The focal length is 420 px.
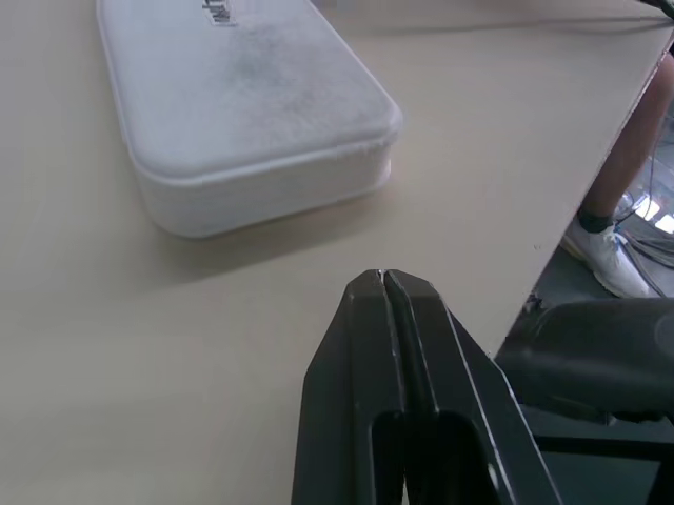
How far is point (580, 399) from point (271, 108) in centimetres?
34.2

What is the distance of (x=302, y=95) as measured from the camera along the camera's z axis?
0.13 m

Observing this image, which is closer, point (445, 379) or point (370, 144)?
point (445, 379)

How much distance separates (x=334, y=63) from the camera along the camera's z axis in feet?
0.45

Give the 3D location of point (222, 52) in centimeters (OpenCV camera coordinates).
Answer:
(-3.8, -6.7, 13.7)

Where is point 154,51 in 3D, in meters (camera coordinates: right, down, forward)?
(-0.060, -0.067, 0.135)

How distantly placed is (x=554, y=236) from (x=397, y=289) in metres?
0.10

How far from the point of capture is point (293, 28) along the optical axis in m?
0.15

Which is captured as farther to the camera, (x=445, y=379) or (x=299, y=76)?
(x=299, y=76)

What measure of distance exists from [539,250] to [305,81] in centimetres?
9.6

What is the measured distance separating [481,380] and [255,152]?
8.1 centimetres

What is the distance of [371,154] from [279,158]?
0.03 metres

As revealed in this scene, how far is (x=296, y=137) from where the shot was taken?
116 mm

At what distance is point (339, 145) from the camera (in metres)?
0.12

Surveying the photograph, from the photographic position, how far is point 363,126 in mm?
121

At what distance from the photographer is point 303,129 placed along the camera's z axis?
0.12 meters

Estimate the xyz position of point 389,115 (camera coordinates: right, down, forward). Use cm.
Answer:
(1.6, -4.2, 12.5)

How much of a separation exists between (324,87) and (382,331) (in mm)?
90

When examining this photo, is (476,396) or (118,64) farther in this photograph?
(118,64)

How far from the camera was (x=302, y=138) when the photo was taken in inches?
4.57

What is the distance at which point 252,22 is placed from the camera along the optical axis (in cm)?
14.8
